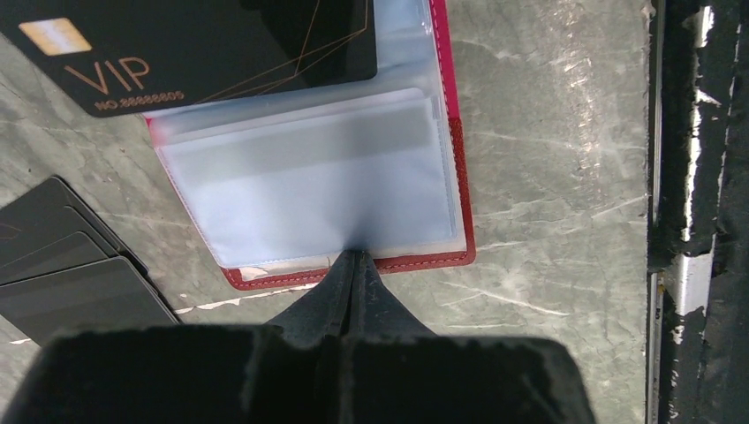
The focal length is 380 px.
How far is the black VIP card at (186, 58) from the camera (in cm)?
9.3
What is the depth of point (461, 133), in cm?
12.2
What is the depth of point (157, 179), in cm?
14.7
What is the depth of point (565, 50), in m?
0.110
